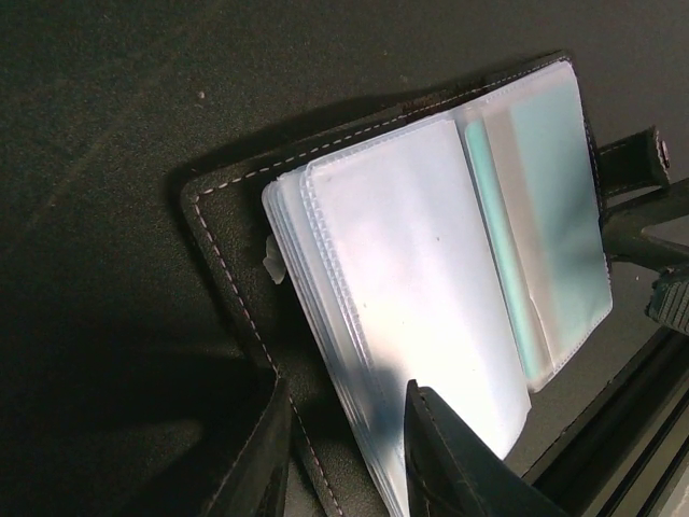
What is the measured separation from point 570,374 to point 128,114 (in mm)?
178

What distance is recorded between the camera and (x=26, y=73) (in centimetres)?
6.9

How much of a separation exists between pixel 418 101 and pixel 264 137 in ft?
0.160

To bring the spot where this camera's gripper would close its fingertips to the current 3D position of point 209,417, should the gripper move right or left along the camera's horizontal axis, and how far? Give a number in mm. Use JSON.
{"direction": "left", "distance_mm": 29}

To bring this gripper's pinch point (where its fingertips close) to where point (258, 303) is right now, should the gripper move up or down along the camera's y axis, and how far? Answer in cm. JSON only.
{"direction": "up", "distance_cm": 2.4}

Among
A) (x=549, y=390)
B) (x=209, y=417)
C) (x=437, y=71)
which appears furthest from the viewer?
(x=549, y=390)

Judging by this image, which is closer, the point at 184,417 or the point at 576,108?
the point at 184,417

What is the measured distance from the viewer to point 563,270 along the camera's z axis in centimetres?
14.5

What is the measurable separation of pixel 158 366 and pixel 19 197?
38mm

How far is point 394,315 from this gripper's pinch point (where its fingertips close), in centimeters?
2.4

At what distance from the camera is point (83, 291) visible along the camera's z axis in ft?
0.245

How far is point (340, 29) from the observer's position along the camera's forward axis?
0.336 ft

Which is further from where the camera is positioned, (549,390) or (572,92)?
(549,390)

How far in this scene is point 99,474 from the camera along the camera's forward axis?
78 mm

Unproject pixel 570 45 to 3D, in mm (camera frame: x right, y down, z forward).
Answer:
(86, -83, 161)

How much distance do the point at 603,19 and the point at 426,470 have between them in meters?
0.194

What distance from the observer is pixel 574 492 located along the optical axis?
7.47 inches

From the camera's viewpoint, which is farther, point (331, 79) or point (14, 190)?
point (331, 79)

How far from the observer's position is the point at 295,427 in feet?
0.328

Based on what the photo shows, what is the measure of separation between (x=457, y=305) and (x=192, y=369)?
67mm

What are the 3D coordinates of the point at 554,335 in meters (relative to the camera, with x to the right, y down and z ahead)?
(0.072, 0.025, 0.144)

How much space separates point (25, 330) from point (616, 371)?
22.4 centimetres

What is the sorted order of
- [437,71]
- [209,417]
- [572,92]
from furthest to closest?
[572,92]
[437,71]
[209,417]

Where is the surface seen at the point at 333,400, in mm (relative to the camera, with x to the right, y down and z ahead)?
(-3, 35, 106)

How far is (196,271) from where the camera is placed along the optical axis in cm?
8.6

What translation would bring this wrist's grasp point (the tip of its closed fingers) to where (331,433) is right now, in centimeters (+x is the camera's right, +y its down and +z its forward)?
(-0.4, 1.0, 0.9)

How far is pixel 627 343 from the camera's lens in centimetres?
20.2
